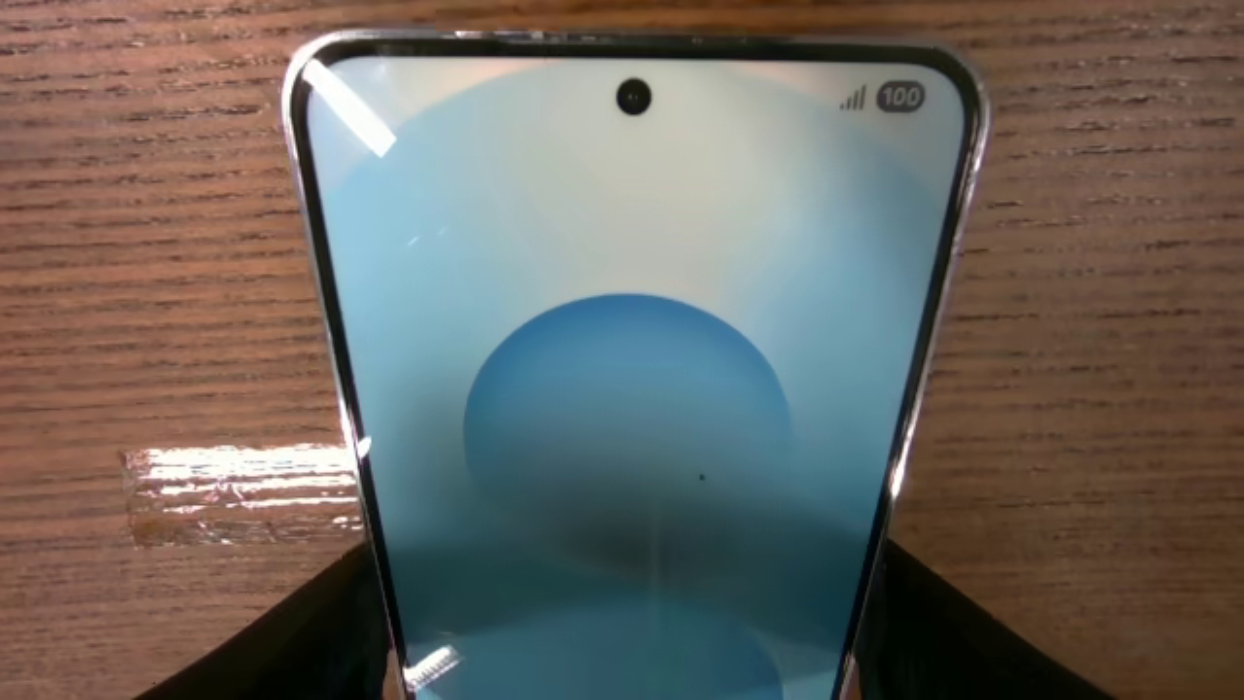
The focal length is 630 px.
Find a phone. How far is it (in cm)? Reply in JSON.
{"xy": [636, 220], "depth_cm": 6.8}
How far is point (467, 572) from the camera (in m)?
0.09
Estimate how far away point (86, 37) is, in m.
0.07
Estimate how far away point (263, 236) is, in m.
0.08
